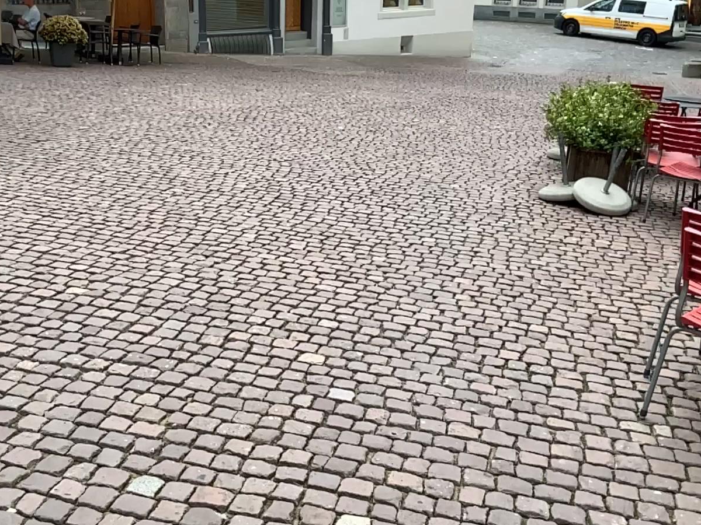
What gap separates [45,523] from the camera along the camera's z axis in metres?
2.47

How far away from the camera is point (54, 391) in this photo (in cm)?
321

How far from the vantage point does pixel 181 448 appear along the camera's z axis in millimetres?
2928

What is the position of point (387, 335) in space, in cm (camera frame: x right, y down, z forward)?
(16, 31, 403)

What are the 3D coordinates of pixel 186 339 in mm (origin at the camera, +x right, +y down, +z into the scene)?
(-673, 316, 3785)

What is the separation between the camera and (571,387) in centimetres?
368

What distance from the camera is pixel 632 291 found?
498cm

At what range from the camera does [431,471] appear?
2.96m

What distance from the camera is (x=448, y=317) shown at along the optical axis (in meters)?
4.31

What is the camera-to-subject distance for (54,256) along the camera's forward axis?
4.65m

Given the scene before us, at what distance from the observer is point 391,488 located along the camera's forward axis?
2.83m

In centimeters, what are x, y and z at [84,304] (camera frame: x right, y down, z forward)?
(-117, 19, 405)
